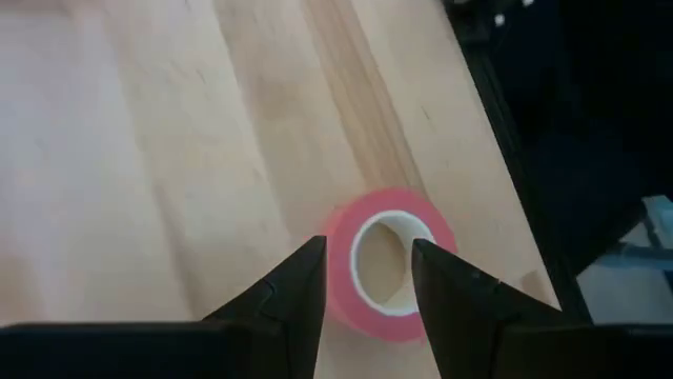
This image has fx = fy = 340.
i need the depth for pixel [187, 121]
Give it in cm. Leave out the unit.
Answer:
14.5
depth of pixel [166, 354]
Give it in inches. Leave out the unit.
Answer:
1.4
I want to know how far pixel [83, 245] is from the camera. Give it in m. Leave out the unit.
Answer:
0.123
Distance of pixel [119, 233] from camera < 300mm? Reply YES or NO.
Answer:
YES
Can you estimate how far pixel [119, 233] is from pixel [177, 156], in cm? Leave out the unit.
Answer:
3.7
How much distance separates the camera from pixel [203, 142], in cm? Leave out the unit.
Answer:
14.5
